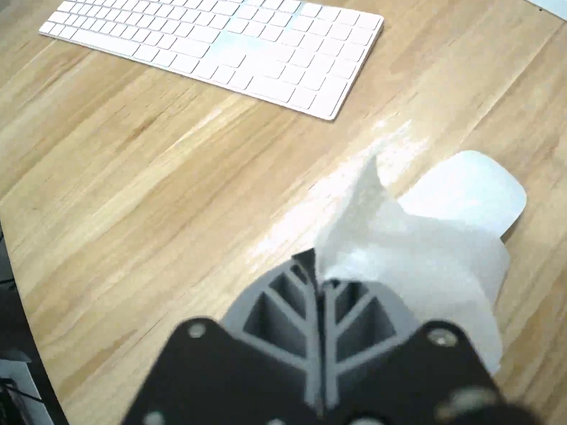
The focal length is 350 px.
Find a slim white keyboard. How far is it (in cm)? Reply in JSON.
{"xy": [295, 54], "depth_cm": 29.8}
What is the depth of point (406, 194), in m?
0.216
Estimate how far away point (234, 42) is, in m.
0.317
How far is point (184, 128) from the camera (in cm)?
28.8
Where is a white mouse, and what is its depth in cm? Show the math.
Location: (468, 189)
Endpoints: (421, 177), (525, 203)
Size in pixels = sqrt((525 - 421)^2 + (203 - 177)^2) = 107 px
Real size ≈ 6.7 cm
Distance = focal length * real size / size in pixels = 350 * 6.7 / 107 = 21.9 cm
